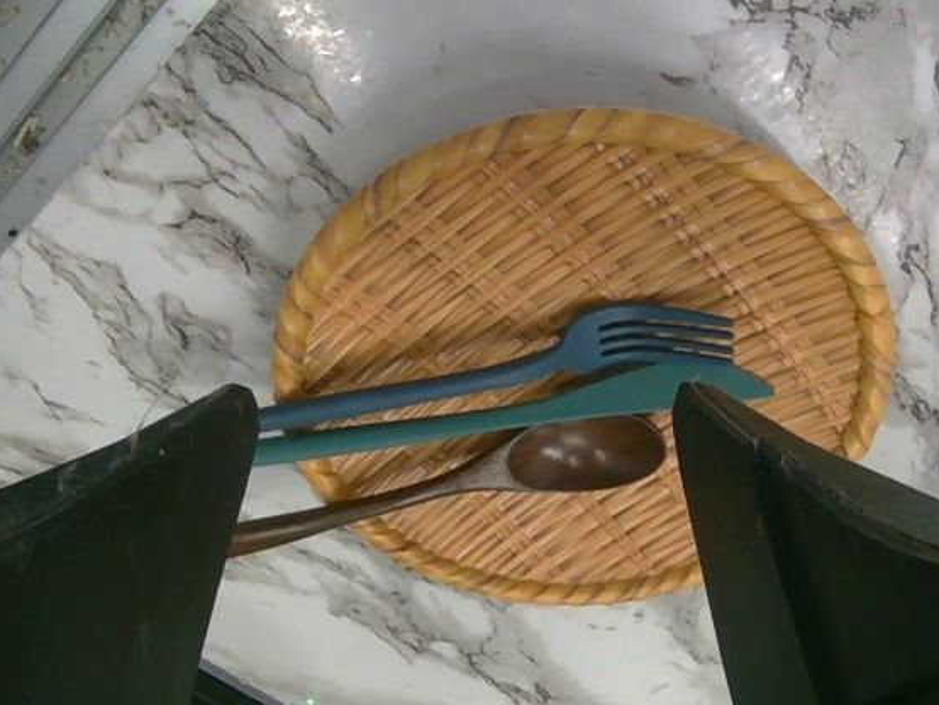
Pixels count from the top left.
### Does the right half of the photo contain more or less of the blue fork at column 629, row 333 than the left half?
more

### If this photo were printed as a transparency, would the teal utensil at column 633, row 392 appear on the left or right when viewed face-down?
left

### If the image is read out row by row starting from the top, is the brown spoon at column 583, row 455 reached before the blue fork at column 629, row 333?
no

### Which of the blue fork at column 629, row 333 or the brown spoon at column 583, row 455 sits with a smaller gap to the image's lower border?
the brown spoon

